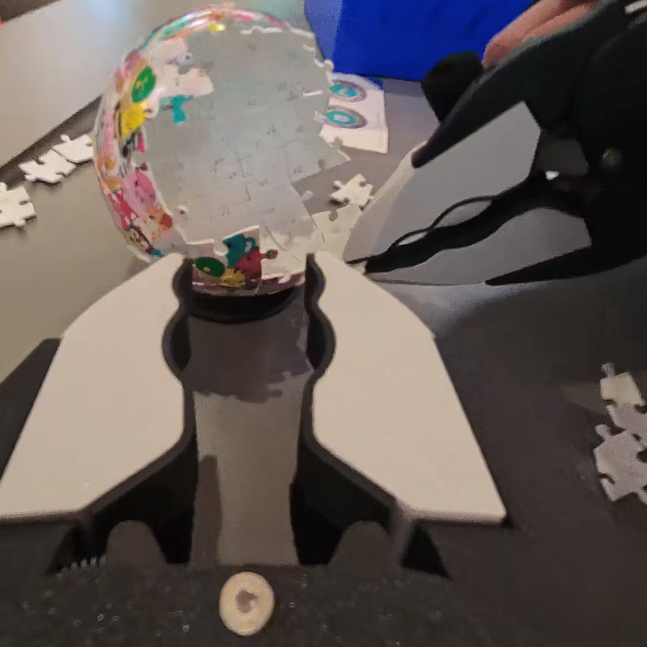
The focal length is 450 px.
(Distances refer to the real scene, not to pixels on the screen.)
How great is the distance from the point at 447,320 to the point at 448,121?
5.15 inches

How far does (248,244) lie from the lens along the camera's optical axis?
0.538 ft

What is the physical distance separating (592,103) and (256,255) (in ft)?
0.39

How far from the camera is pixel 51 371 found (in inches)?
3.07

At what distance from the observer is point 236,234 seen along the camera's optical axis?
16.0cm

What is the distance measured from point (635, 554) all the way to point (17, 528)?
0.778ft

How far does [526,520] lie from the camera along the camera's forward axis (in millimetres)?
68

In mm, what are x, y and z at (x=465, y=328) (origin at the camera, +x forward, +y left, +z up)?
(272, -76, -1)

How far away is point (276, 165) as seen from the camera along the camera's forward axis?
0.17 metres

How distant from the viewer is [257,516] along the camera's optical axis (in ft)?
0.60

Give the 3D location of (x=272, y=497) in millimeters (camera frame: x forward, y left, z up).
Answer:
(187, 23, -70)

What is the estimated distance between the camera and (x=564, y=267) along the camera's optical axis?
0.639 feet

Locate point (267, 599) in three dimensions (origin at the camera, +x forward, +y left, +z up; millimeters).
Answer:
(52, 7, -30)

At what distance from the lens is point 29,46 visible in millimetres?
360

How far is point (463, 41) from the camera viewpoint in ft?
1.48
